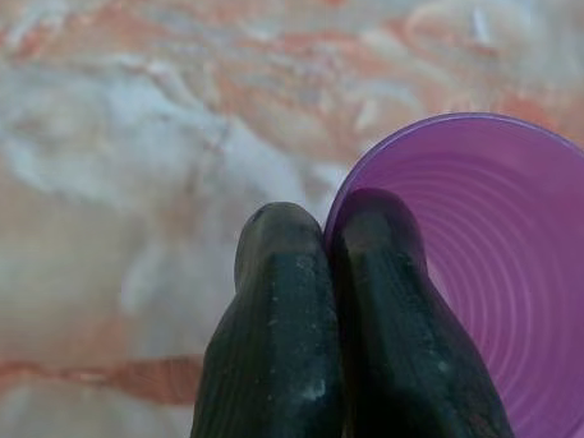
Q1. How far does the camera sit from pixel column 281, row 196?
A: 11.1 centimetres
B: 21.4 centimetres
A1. B

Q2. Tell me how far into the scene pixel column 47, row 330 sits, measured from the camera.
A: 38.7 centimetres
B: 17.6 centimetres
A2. B

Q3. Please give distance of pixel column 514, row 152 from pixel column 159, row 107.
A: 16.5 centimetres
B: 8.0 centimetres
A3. A

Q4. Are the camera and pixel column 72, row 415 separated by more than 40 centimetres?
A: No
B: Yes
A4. A

